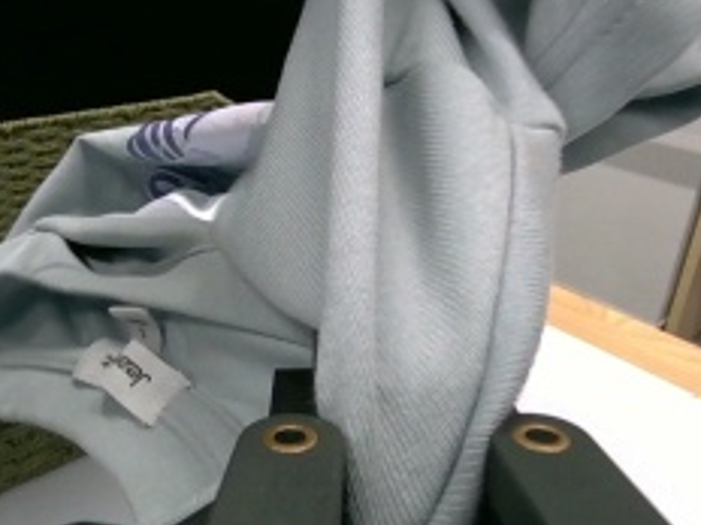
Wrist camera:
closer to viewer the garment at (481,70) vs the small white label at (128,375):
the garment
width of the small white label at (128,375):
1.4cm
